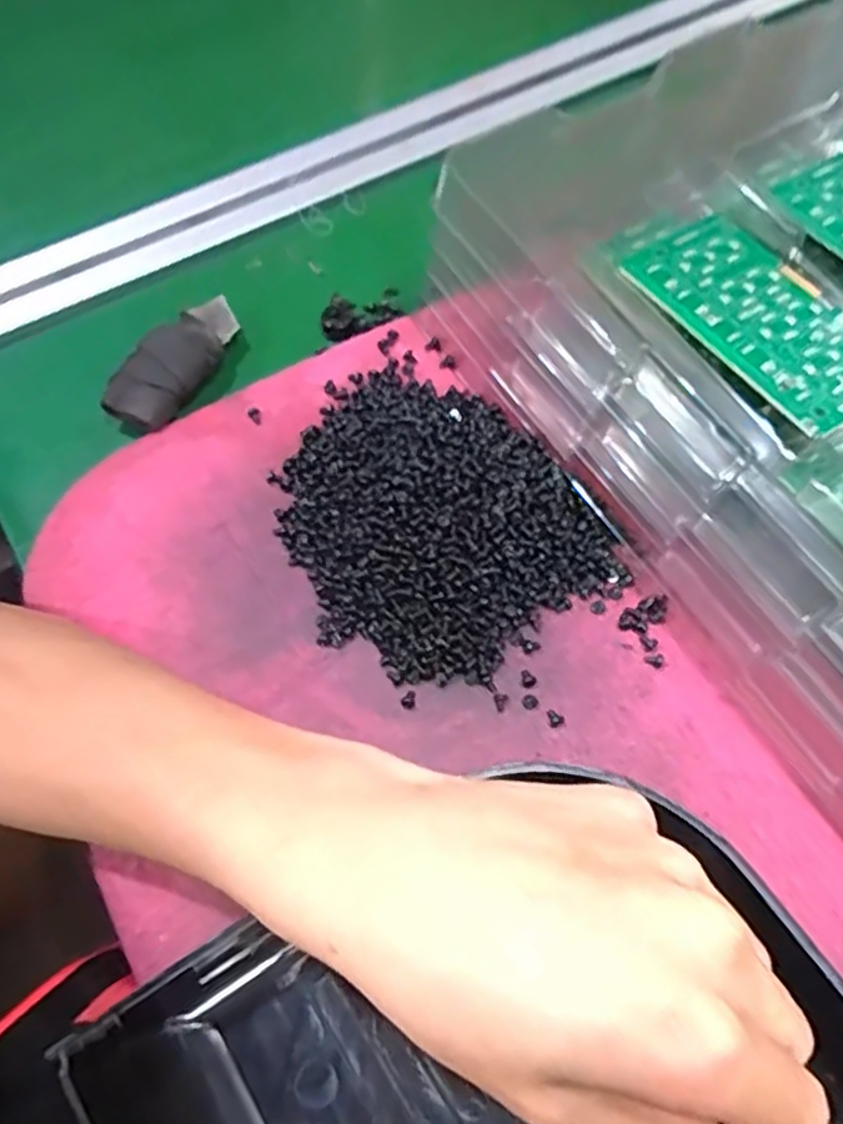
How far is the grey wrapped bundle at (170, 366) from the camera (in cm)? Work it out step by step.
Edges: (226, 299), (117, 421)
Actual span: about 7.0 cm
Span in the image = sqrt((226 - 117)^2 + (421 - 299)^2) = 164 px
Focal length: about 800 px
Distance = focal length * actual span / span in the image = 800 * 7.0 / 164 = 34.1 cm
